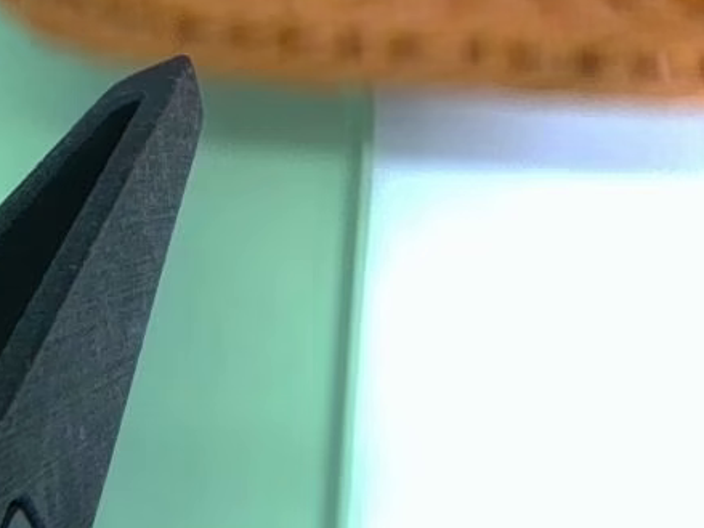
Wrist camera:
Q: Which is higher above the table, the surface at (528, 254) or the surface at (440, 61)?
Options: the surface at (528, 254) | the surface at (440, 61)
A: the surface at (440, 61)
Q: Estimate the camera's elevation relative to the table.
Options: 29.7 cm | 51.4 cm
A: 29.7 cm
